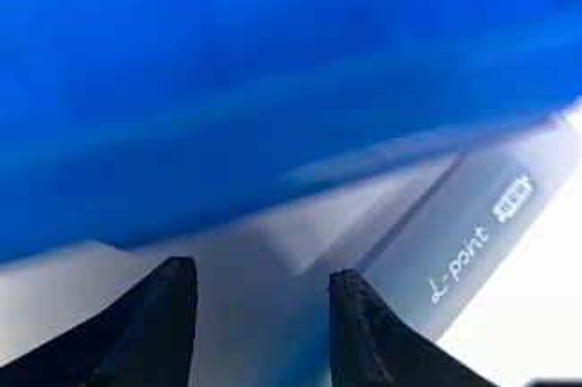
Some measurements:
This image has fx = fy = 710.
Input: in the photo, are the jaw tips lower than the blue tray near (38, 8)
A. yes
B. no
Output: A
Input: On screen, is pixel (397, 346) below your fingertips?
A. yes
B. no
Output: A
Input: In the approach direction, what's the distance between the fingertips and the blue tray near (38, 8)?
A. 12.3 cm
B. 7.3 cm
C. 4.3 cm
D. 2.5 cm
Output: C
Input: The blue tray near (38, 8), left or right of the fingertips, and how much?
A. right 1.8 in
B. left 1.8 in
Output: B
